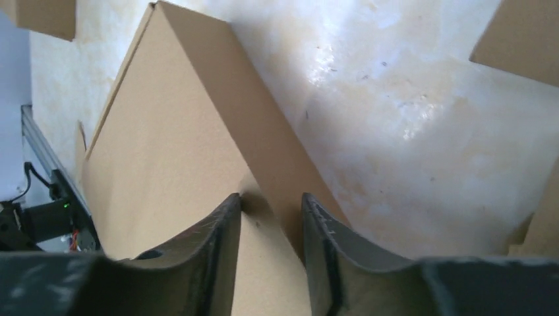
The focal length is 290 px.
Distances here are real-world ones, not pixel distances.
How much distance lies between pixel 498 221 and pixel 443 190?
1.04 inches

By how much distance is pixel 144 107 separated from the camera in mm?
193

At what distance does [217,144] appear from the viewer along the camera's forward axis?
153 millimetres

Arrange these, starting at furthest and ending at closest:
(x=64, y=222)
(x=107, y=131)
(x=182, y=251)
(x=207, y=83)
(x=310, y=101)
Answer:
(x=64, y=222) → (x=107, y=131) → (x=310, y=101) → (x=207, y=83) → (x=182, y=251)

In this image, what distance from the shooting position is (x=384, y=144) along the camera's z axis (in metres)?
0.160

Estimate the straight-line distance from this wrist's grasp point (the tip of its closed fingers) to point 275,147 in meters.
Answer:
0.035

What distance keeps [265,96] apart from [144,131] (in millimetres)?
89

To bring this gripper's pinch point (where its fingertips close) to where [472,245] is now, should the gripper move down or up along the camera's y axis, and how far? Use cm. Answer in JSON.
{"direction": "down", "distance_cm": 2.3}

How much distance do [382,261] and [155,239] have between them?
0.630 feet

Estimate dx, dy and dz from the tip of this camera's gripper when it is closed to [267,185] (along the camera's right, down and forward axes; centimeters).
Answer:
(-0.2, -0.7, -0.5)

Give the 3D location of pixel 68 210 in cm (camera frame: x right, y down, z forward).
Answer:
(-36.7, 8.8, 48.9)

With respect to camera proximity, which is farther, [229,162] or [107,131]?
[107,131]

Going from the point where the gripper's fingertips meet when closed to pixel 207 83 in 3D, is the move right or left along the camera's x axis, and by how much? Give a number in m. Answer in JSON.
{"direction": "left", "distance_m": 0.036}

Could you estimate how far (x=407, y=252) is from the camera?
0.533ft

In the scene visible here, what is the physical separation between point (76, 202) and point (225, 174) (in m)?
0.479

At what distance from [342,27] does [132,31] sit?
24.3 centimetres

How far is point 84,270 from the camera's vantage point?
0.032 m

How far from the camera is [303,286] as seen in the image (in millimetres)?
132

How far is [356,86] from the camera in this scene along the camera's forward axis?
165mm

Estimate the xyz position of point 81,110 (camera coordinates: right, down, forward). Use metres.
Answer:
(-0.298, -0.074, 0.424)

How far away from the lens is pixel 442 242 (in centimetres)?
15.0

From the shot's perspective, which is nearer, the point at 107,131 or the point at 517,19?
the point at 517,19

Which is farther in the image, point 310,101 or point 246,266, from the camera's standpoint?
point 310,101

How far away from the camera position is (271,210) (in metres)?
0.136

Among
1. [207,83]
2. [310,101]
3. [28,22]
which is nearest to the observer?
[207,83]

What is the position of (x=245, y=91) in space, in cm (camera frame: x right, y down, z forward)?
(-2.2, -4.3, 18.0)

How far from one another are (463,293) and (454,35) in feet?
0.456
